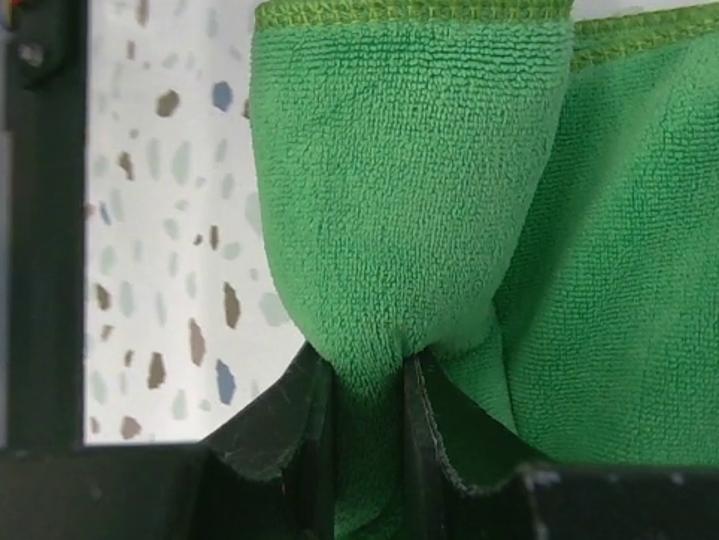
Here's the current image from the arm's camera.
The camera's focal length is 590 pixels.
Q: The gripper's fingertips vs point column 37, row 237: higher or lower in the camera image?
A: Lower.
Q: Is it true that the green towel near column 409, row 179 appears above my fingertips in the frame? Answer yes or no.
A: Yes.
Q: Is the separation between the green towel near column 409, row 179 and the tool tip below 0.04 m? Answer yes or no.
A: No.
